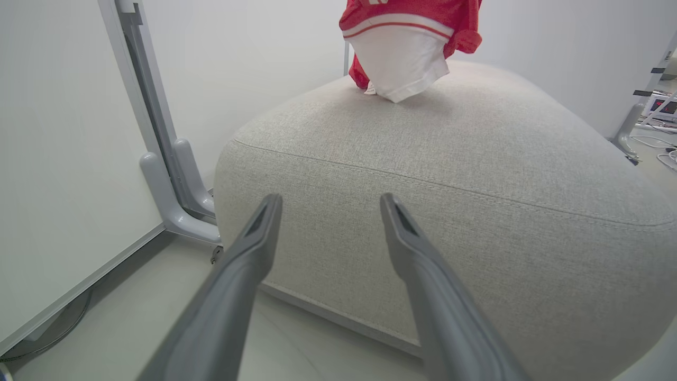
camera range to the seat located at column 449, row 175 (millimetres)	256
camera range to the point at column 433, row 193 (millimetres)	253
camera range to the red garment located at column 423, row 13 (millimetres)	329
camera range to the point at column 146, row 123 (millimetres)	497
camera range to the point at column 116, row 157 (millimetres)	456
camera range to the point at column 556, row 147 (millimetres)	274
